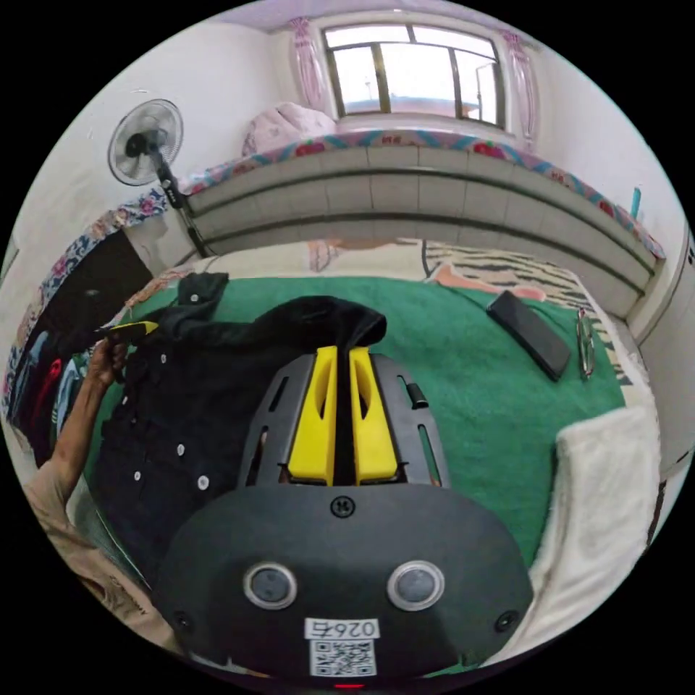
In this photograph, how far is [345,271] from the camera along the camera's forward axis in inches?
15.77

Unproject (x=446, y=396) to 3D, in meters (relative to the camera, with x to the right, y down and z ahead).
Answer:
(0.117, 0.055, 0.220)

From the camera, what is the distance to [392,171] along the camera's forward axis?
603 millimetres

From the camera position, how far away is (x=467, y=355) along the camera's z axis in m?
0.244

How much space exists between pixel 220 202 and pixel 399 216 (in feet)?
3.122

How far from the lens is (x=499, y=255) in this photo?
15.05 inches

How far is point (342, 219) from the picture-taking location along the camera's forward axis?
2.689 ft

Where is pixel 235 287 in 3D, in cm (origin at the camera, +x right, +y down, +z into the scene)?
(-25.6, -14.4, 40.9)

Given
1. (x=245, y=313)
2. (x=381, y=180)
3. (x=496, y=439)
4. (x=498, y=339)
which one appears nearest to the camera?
(x=496, y=439)

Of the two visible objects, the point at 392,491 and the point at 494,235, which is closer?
the point at 392,491

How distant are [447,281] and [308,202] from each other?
0.794 m

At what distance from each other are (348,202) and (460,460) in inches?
37.85

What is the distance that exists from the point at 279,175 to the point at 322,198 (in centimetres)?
23.7

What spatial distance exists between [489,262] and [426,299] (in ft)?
0.780

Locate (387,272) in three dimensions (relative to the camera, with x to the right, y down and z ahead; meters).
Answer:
(0.079, -0.154, 0.381)

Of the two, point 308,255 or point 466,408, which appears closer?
point 466,408

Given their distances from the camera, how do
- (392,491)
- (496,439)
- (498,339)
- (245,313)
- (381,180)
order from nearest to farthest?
(392,491)
(496,439)
(498,339)
(245,313)
(381,180)

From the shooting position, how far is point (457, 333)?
0.859 feet

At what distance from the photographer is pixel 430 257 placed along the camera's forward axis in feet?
1.296

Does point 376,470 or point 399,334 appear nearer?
point 376,470

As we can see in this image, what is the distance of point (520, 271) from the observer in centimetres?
34.2

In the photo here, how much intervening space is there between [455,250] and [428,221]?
46.8cm

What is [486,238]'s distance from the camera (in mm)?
700
